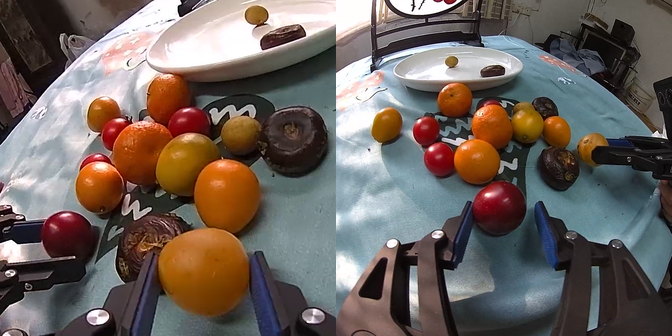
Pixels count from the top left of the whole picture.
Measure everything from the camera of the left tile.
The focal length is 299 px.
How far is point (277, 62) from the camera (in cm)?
21.5
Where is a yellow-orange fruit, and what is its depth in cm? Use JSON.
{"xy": [203, 270], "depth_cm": 10.6}
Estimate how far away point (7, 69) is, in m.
1.582
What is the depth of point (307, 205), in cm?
15.3
